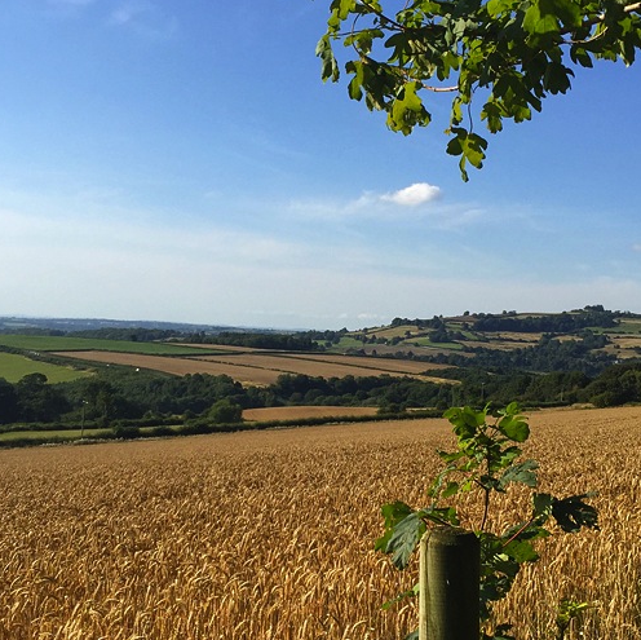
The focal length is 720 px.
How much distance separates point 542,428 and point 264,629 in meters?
36.9

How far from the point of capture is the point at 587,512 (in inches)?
103

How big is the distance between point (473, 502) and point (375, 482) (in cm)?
569

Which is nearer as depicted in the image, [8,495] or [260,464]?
[8,495]

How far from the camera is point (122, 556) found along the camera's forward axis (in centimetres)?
1025

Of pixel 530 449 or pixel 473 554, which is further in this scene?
pixel 530 449

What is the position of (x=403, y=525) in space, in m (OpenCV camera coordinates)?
(0.28, 0.68, 2.39)

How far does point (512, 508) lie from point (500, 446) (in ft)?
26.9

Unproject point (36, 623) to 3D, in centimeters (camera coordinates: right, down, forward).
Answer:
(-263, 282, 676)

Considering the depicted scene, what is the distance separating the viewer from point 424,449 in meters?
27.9

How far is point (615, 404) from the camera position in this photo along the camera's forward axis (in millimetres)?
71763

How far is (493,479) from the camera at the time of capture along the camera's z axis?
9.23 ft

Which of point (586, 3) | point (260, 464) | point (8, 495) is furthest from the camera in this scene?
point (260, 464)

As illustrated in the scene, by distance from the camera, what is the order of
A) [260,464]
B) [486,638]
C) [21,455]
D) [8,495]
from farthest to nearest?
[21,455] > [260,464] > [8,495] > [486,638]

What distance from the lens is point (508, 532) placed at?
2.83 metres

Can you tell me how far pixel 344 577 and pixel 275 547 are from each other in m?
2.95

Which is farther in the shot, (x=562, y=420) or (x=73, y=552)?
(x=562, y=420)

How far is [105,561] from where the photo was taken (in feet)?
32.6

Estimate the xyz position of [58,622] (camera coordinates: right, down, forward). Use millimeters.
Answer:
(-2451, 2840, 6830)

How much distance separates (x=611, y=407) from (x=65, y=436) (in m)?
50.4

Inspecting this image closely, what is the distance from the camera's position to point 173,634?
17.3 feet

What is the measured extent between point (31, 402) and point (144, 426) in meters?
19.1

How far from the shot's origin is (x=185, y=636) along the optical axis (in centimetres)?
536
